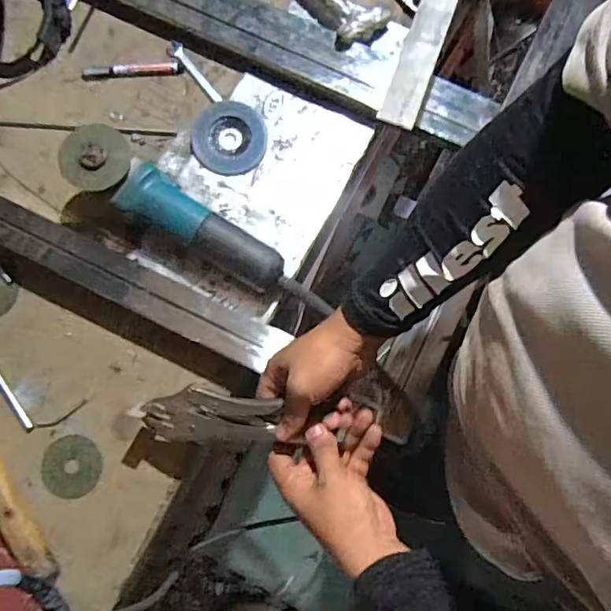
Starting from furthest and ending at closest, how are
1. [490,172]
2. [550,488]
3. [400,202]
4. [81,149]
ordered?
1. [400,202]
2. [81,149]
3. [490,172]
4. [550,488]

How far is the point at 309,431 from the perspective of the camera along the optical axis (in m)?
0.51

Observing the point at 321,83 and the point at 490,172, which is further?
the point at 321,83

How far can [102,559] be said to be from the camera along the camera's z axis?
59.5 cm

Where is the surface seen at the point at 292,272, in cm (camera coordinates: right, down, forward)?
(-1.6, -4.1, 66.3)

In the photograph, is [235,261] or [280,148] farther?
[280,148]

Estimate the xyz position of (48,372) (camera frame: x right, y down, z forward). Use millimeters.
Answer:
(-309, 81, 633)

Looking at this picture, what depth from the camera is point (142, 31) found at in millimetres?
709

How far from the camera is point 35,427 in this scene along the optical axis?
2.030 feet

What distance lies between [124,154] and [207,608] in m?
1.17

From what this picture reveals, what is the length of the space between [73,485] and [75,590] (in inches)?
4.36

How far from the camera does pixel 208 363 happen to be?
619 mm

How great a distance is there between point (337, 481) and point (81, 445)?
0.33 meters

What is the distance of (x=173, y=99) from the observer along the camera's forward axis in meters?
0.70

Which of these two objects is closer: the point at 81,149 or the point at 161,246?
the point at 81,149

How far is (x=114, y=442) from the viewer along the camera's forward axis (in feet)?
2.03

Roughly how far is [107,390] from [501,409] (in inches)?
18.47

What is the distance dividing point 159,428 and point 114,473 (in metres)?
0.11

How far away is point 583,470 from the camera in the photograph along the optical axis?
24.0 cm

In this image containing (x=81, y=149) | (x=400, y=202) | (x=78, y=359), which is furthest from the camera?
(x=400, y=202)

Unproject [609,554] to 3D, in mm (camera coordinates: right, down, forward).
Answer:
(126, 104, 220)

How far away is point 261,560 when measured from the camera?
1.37 m

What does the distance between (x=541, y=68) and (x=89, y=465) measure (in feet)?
2.43
